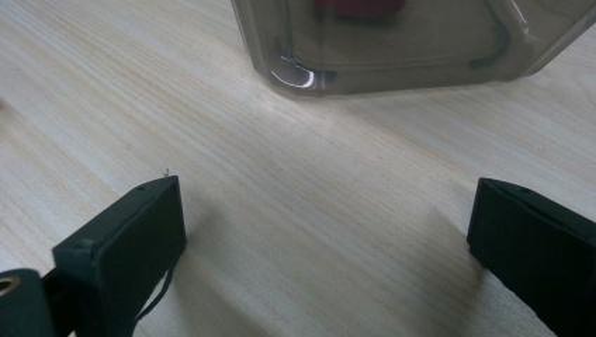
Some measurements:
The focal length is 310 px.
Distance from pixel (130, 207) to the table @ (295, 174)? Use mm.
56mm
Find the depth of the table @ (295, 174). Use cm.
10.8cm
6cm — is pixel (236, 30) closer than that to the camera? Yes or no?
no
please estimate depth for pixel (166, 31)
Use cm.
14.2cm
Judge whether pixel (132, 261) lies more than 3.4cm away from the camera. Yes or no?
yes
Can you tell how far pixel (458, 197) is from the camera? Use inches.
4.1in
